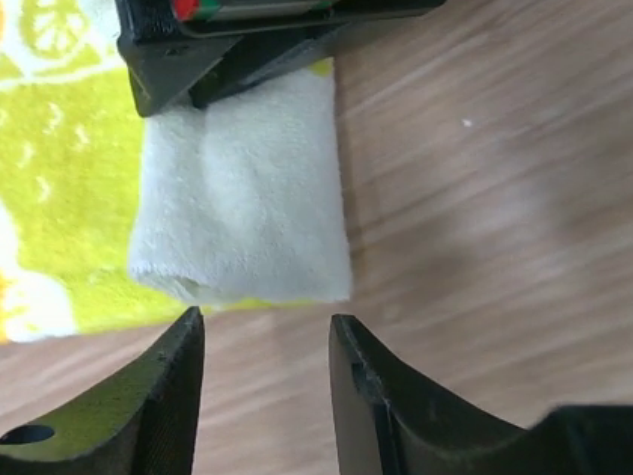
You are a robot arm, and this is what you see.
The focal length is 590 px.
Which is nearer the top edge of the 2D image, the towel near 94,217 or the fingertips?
The towel near 94,217.

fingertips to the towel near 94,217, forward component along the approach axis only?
5.7cm.

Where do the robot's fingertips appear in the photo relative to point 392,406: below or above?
Above.

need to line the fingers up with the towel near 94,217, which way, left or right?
Left.

